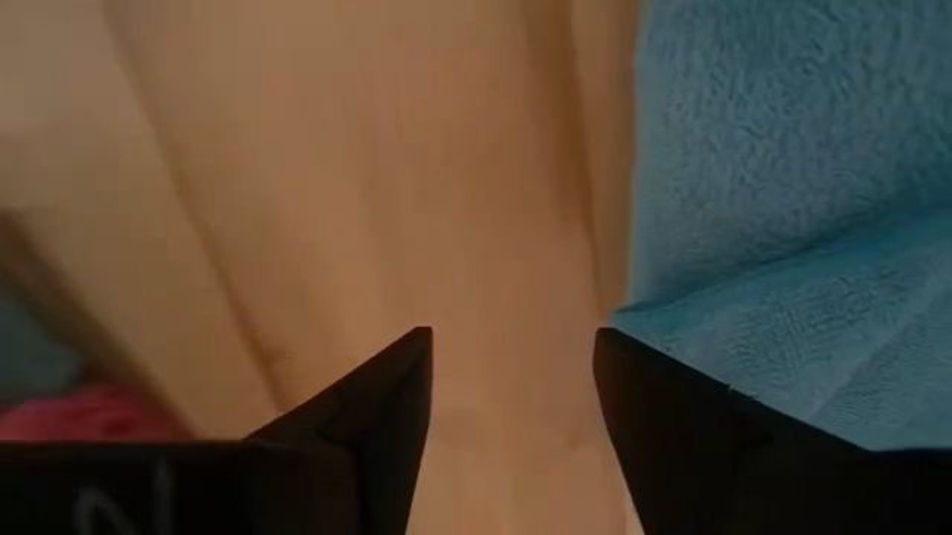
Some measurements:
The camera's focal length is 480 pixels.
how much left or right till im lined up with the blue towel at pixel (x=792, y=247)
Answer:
For the blue towel at pixel (x=792, y=247): 8.1 centimetres right.
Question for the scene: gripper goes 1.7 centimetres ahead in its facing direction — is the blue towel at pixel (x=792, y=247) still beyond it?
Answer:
Yes.
